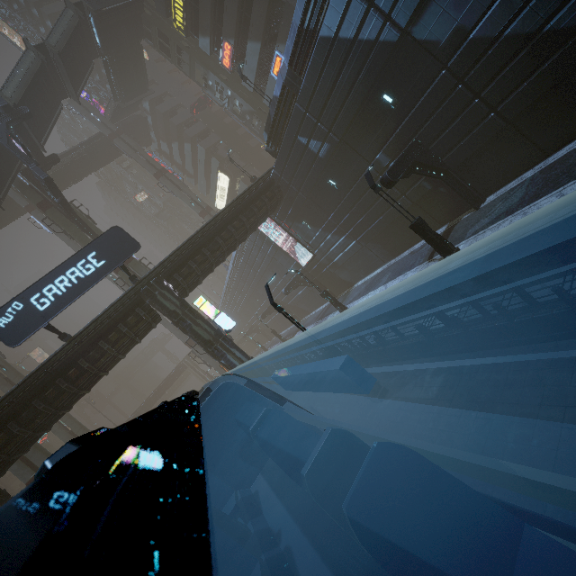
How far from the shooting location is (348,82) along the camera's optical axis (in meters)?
15.1

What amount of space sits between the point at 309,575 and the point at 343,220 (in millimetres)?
21781

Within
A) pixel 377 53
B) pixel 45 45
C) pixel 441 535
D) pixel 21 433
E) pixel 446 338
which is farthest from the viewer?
pixel 45 45

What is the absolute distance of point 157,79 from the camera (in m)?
48.3

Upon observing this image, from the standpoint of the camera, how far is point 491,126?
1281 centimetres

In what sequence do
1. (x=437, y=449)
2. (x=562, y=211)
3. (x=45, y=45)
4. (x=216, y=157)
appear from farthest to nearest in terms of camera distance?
(x=216, y=157)
(x=45, y=45)
(x=562, y=211)
(x=437, y=449)

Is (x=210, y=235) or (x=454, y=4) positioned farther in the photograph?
(x=210, y=235)

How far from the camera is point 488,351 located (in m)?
7.46

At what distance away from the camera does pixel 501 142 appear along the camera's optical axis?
43.3 ft

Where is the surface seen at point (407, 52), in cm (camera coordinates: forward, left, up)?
(1291, -535, 1055)

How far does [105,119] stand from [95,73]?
13.5 meters

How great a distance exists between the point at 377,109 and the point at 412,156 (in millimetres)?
3392

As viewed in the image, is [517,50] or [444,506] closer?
[444,506]

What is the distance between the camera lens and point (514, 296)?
8.10 meters

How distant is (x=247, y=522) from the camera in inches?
161

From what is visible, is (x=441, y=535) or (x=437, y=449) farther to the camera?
(x=437, y=449)

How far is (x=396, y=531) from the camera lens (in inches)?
47.0

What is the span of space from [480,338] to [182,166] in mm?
59100

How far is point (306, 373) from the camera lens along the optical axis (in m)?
2.38

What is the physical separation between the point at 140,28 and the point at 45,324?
39.0 metres

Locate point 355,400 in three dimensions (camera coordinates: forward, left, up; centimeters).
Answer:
(1154, -269, -449)

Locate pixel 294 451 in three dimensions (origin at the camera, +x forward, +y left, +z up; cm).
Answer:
(309, -7, -175)

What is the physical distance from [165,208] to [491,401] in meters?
85.0
